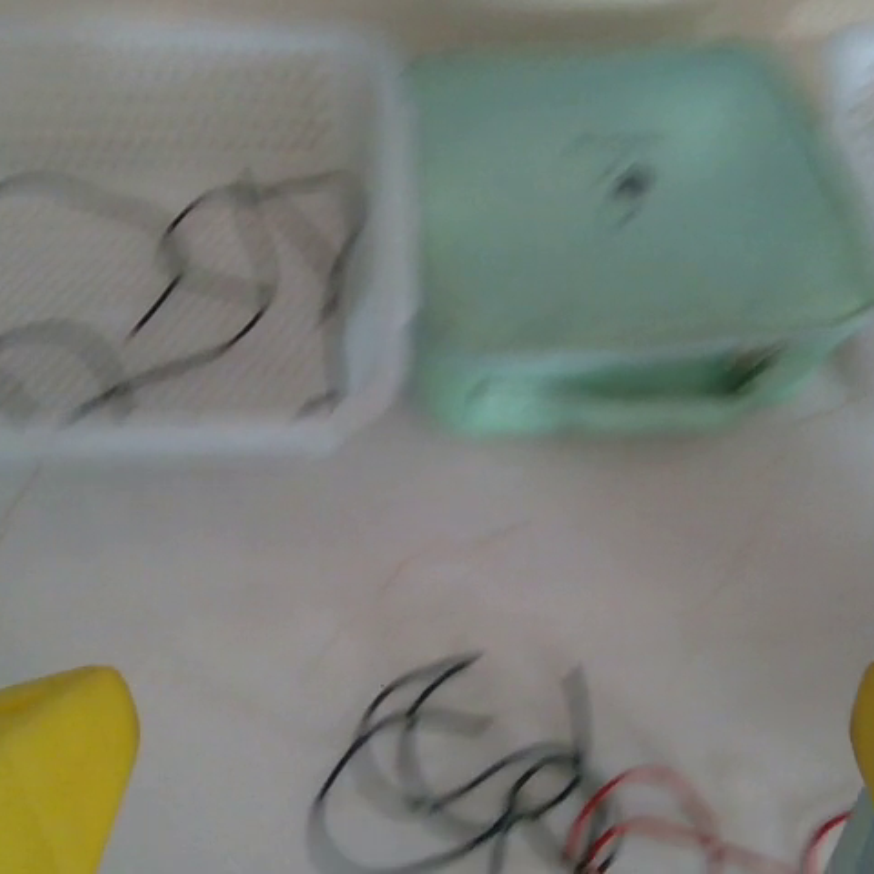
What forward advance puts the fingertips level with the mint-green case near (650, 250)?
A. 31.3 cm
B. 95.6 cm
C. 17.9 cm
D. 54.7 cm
A.
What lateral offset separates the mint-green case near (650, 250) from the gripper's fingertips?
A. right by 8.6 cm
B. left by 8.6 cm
A.
